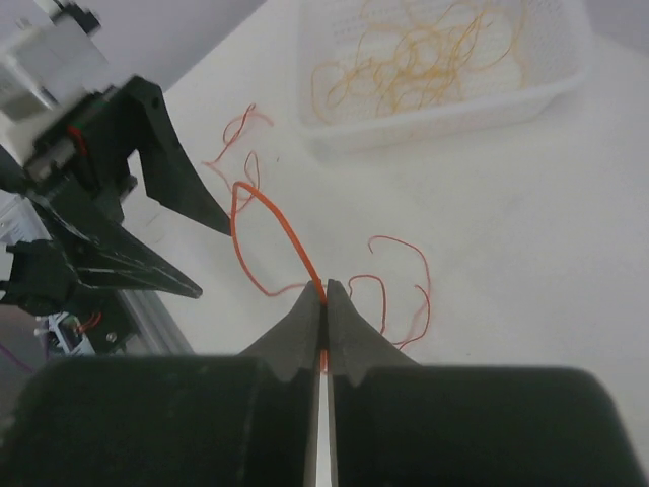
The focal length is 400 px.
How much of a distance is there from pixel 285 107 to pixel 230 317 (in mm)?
347

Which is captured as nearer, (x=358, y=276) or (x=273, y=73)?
(x=358, y=276)

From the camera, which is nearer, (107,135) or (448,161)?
(107,135)

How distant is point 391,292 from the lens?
1.627 feet

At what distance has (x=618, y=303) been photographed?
430 millimetres

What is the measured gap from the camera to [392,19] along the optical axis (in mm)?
594

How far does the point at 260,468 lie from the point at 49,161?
0.787ft

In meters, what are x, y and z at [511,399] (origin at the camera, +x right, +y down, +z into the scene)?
(0.015, 0.012, 0.032)

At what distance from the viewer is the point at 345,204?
0.56m

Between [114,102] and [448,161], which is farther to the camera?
[448,161]

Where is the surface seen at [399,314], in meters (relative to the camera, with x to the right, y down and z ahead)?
(0.090, 0.080, 0.485)

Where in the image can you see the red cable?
(287, 225)

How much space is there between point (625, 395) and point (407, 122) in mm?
369

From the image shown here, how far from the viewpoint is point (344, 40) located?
0.62 m

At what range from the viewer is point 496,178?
0.51m

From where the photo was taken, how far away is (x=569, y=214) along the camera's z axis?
475 millimetres

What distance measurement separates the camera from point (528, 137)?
52.1cm

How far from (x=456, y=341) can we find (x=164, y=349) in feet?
1.28
